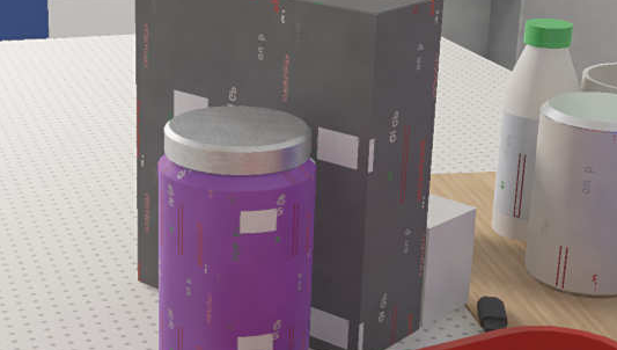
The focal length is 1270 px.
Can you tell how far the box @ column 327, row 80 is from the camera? 64.7 cm
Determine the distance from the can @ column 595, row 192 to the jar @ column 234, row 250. 25.4 cm
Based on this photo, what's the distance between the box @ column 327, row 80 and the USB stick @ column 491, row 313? 17.7 cm
